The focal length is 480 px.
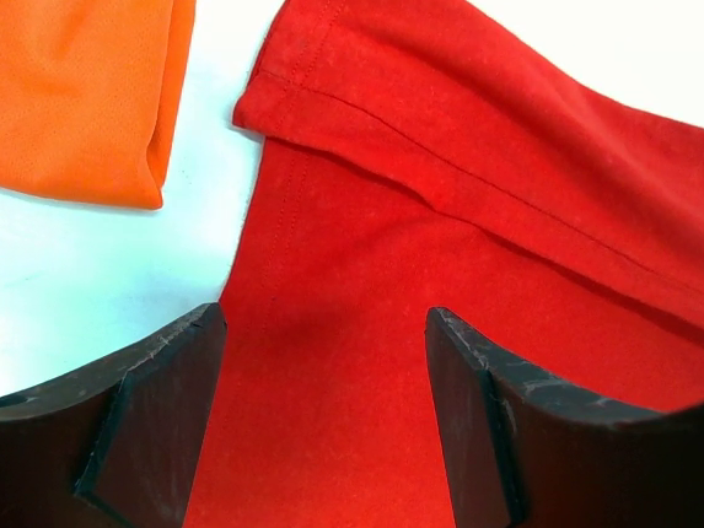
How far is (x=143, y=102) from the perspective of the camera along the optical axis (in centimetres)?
17.3

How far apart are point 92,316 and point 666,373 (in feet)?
0.91

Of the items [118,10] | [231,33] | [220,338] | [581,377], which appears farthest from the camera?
[581,377]

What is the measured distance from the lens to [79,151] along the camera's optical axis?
0.17m

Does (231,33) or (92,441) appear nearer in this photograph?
(92,441)

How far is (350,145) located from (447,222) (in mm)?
58

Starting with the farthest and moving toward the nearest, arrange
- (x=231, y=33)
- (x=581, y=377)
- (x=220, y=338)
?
(x=581, y=377), (x=231, y=33), (x=220, y=338)

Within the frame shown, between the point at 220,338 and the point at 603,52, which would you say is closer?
the point at 220,338

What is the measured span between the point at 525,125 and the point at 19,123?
213mm

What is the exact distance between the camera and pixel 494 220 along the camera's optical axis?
23.1cm

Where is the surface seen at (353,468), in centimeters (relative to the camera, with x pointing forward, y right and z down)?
(21.4, 0.0, 9.1)

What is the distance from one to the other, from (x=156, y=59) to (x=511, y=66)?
6.17 inches

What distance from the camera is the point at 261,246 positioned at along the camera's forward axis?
21.2 centimetres

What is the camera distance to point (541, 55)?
240 millimetres

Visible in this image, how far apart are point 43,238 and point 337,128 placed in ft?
0.44

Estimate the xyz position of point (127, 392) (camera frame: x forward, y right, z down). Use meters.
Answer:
(0.084, -0.040, 0.023)

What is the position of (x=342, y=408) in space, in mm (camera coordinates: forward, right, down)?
(215, -4, 64)

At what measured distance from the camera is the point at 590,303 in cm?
24.1

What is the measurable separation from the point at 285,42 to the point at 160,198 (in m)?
0.09

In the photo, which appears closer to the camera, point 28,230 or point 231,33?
point 28,230

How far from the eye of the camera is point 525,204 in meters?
0.23

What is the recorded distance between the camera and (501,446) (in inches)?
3.13

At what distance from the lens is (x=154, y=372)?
0.10 metres
